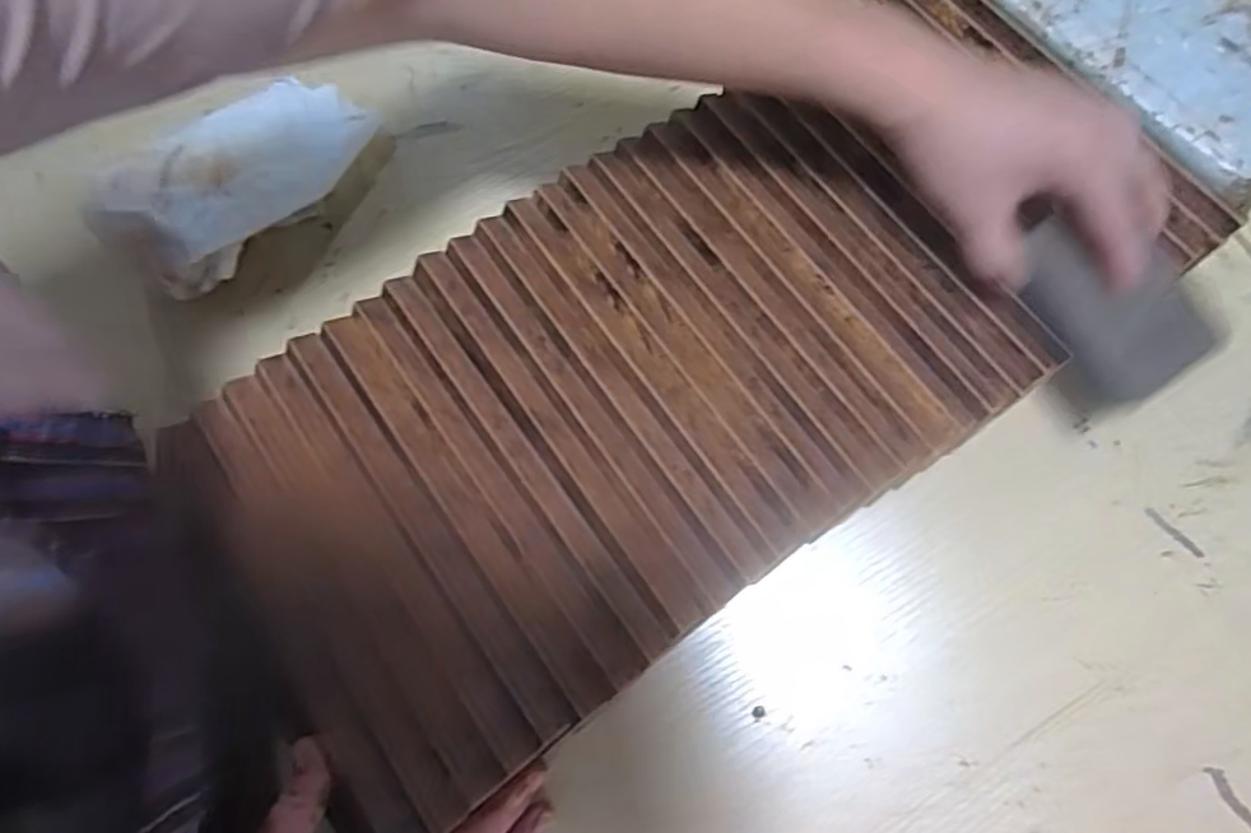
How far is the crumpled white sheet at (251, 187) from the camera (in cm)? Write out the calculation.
Opposite edges: (134, 257), (338, 90)
Actual size ≈ 17.0 cm
Size in the image = sqrt((338 - 134)^2 + (257 - 90)^2) = 264 px
Focal length ≈ 760 px
Depth = focal length * actual size / size in the image = 760 * 17.0 / 264 = 48.9 cm
